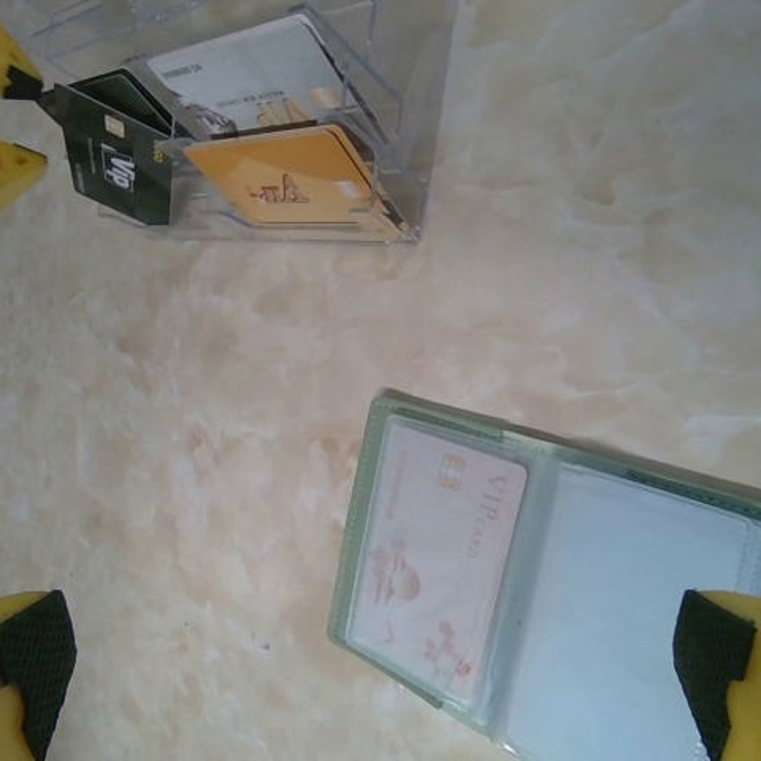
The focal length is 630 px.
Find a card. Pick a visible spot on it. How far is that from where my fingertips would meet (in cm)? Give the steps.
Where the fingertips would meet: pixel (375, 622), depth: about 9.3 cm
Card: pixel (446, 498), depth: about 22.4 cm
Ahead = object depth - fingertip depth = 22.4 - 9.3 = 13.1 cm
Right of the fingertips: about 2.6 cm
Down from the fingertips: about 0.5 cm
Total distance = sqrt(ahead^2 + right^2 + down^2) = sqrt(13.1^2 + 2.6^2 + 0.5^2) = 13.4 cm
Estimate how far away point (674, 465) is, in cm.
18.4
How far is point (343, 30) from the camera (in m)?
0.28
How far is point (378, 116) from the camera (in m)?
0.26
